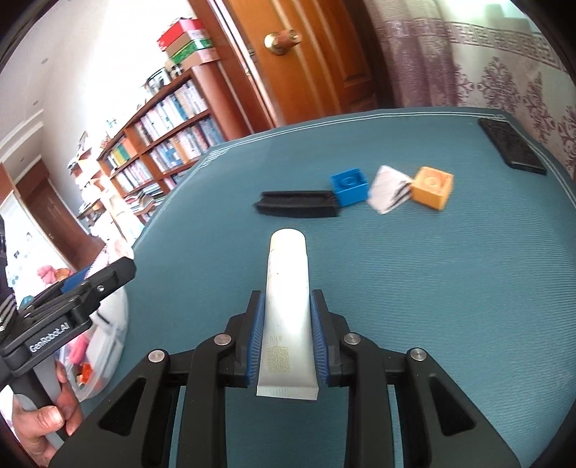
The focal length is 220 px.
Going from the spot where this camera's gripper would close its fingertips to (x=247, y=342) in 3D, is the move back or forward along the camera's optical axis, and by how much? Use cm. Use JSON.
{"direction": "back", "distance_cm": 5.2}

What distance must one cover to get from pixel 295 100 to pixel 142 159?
1.374 meters

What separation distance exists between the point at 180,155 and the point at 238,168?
3.858 feet

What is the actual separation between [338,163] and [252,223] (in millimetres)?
140

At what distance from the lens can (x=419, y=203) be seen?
0.597 ft

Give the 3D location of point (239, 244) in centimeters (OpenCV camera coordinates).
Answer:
(-4.9, 0.5, 24.0)

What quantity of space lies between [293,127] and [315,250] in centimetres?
36.1

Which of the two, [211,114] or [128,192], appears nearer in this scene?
[211,114]

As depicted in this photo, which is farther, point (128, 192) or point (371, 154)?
point (128, 192)

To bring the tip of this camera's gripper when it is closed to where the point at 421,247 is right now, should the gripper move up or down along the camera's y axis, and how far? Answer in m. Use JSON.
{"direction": "up", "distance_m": 0.030}

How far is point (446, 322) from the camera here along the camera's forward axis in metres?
0.110

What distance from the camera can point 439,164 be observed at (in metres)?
0.206

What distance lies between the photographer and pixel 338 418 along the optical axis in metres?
0.099

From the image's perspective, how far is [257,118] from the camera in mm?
1149

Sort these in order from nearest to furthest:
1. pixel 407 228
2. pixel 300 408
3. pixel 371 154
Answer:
1. pixel 300 408
2. pixel 407 228
3. pixel 371 154

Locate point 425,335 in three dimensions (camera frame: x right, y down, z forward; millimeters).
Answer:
(91, 62, 112)

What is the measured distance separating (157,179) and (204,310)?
1663 millimetres

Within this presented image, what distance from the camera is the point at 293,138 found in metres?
0.400

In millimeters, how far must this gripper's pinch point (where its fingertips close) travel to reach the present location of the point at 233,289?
88

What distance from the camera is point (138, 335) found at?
7.98 inches

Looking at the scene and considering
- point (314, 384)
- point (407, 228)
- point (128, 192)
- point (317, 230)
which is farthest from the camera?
point (128, 192)

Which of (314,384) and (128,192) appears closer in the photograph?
(314,384)

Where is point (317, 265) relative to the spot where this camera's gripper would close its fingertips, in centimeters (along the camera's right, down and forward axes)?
(2.7, -1.5, 5.5)

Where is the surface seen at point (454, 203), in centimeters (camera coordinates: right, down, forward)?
(16.4, -3.5, 16.4)

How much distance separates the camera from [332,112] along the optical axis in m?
0.591

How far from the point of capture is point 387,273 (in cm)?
15.4

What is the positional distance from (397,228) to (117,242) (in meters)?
0.233
